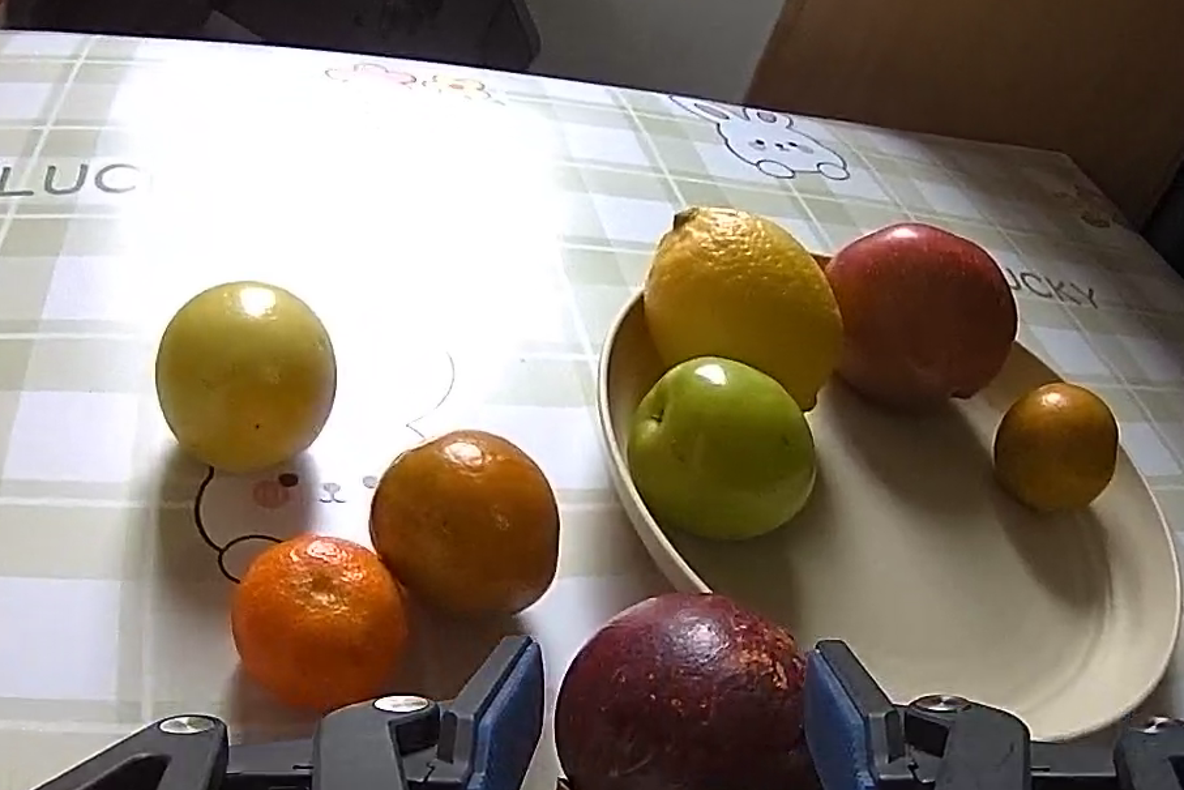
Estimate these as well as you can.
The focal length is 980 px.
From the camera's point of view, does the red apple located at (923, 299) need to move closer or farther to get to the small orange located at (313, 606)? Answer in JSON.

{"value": "closer"}

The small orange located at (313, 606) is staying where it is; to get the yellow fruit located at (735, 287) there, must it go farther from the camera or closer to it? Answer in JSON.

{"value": "closer"}

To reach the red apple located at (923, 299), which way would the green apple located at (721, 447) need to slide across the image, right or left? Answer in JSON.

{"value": "right"}

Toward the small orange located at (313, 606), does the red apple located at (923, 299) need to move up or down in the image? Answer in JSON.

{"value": "down"}

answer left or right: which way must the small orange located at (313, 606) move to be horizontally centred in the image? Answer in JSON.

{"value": "right"}

